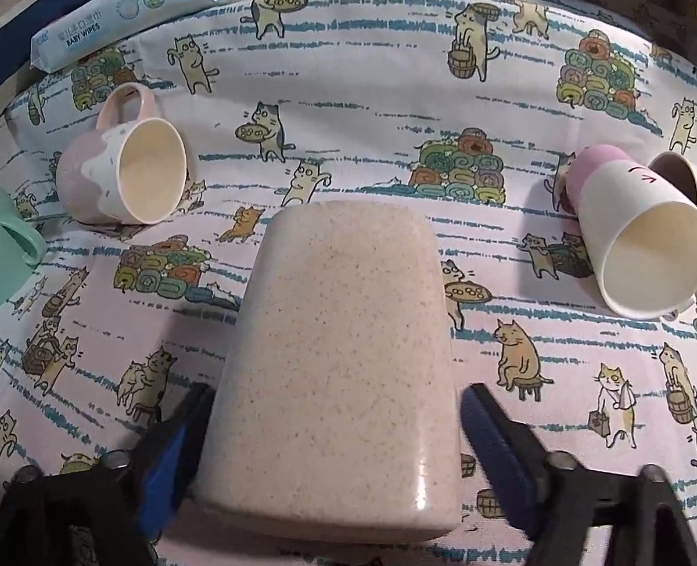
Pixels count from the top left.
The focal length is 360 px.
- How far are the surface at [338, 347] and the speckled beige cup near [333, 362] from each other? Answer in a sentence.
- I'd say 0.4 cm.
- How far is it from the surface at [306, 170] over to the surface at [130, 50]? Answer in a sentence.
- That's roughly 18.5 cm.
- The surface at [176, 339]: how much farther than the speckled beige cup near [333, 362]? Tell me briefly.
- Approximately 8.5 cm.
- What's the as-the-crow-flies distance from the surface at [203, 395] to the surface at [434, 386]? Answer in a sentence.
- They're about 6.5 cm apart.
- In this image, which is closer: the surface at [306, 170] or the surface at [338, 347]? Tell me briefly.
- The surface at [338, 347].
